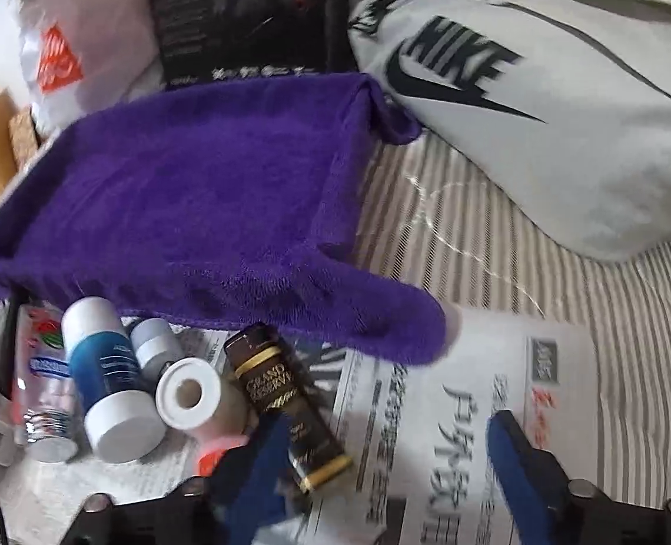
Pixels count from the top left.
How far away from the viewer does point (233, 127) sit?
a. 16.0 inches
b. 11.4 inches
b
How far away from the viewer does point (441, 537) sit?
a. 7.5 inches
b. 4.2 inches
b
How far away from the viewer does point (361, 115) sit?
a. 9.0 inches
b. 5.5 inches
a
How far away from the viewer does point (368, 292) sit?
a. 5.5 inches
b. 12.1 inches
a
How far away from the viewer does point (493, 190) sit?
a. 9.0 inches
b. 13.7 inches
a
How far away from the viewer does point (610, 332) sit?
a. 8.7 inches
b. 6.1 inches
b
